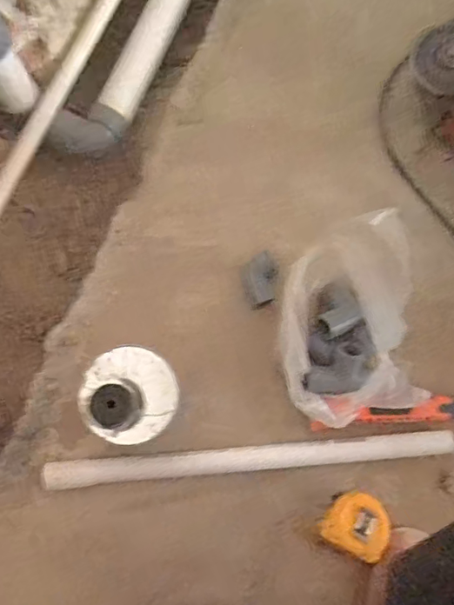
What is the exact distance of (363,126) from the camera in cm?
68.2

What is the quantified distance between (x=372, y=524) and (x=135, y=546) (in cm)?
26.3

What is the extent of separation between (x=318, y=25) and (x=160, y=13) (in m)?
0.22

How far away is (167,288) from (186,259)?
0.139 ft

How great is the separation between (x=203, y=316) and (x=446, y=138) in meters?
0.36

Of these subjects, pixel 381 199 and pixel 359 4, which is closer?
pixel 381 199

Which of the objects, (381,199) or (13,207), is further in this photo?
(13,207)

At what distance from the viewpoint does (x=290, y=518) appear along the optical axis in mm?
580

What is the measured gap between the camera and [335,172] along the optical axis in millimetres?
664

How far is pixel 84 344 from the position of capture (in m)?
0.63

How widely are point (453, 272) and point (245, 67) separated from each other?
374mm

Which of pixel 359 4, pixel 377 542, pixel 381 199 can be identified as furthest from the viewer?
pixel 359 4

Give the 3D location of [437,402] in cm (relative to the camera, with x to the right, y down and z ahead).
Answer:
(23.8, 11.3, 58.4)

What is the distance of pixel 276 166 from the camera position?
0.67m

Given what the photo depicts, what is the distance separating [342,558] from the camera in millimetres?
563

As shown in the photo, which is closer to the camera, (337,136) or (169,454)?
(169,454)

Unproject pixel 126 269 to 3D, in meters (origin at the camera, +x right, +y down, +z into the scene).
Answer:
(-0.123, -0.040, 0.652)

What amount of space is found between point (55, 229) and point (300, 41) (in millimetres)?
418

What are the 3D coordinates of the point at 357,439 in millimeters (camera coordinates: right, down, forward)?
(150, 157, 593)

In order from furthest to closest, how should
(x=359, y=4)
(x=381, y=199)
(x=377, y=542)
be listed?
(x=359, y=4) → (x=381, y=199) → (x=377, y=542)

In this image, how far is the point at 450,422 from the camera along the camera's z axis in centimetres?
58.0

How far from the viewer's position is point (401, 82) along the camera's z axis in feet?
2.21

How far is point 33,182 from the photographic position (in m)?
0.73
